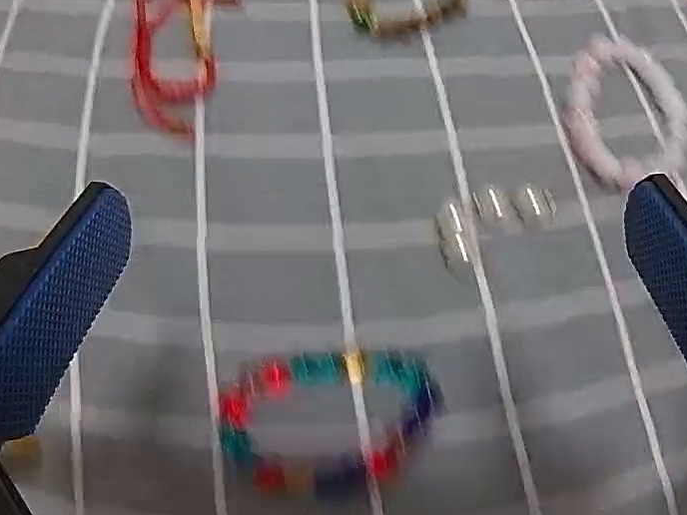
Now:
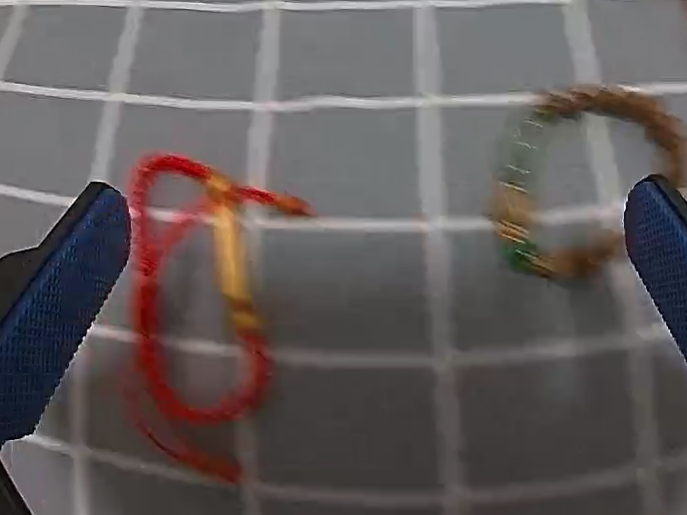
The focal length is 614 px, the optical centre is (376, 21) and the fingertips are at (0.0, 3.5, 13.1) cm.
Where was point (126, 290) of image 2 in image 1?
[129, 42]
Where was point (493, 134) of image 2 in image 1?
out of view
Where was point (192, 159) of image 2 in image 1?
out of view
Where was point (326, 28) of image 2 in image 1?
out of view
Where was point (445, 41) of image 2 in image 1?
out of view
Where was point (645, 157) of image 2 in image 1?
out of view
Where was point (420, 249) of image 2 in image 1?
[306, 21]
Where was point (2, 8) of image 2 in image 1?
out of view
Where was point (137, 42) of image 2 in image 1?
out of view
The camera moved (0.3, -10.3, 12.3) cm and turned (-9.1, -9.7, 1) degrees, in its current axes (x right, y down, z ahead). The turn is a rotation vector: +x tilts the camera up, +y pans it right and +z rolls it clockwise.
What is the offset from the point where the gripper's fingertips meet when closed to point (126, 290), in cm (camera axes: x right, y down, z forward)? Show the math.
In image 1: (129, 42)
Lens distortion: too large to triangulate
Estimated depth ~ 14.7 cm
Right of the camera ~ -6.9 cm
Down from the camera ~ 7.4 cm
From the fingertips = (right, down, depth) - fingertips = (-6.9, 7.4, 14.7) - (0.0, 3.5, 13.1) = (-6.9, 3.9, 1.6) cm
Would closing now pinch that exact spot? no
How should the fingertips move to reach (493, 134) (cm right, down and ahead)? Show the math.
In image 1: out of view, so can't triangulate
Estimated depth ~ 17.0 cm
Right of the camera = (x - centre x) * depth / focal length = (493 - 376) * 17.0 / 614 = 3.2 cm
Down from the camera = (y - centre y) * depth / focal length = (134 - 21) * 17.0 / 614 = 3.1 cm
From the fingertips = (right, down, depth) - fingertips = (3.2, 3.1, 17.0) - (0.0, 3.5, 13.1) = (3.2, -0.4, 3.9) cm
Would closing now pinch that exact spot? no
